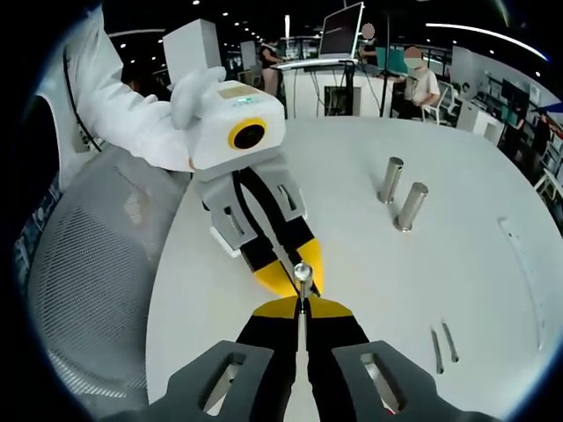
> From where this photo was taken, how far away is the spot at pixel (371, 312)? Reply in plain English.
Measured from the camera, the spot at pixel (371, 312) is 0.148 m away.
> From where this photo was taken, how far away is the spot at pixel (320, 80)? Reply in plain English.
Measured from the camera, the spot at pixel (320, 80) is 1.421 m away.
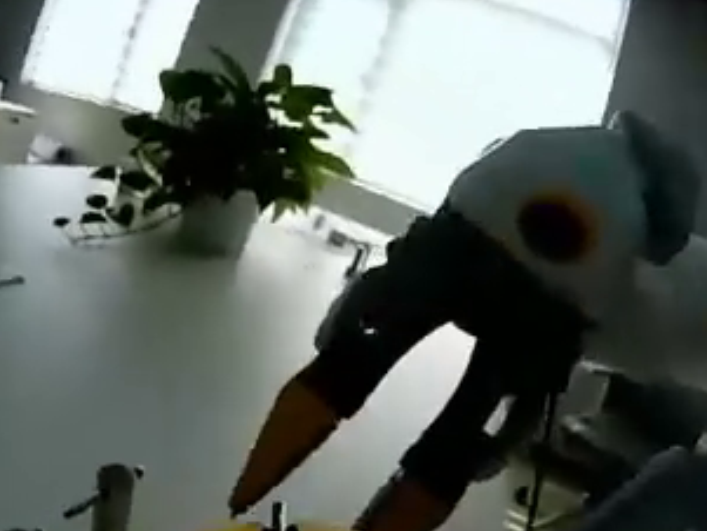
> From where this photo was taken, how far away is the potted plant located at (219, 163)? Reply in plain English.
Measured from the camera, the potted plant located at (219, 163) is 0.784 m away.
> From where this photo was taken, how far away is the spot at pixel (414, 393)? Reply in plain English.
Measured from the camera, the spot at pixel (414, 393) is 0.598 m away.
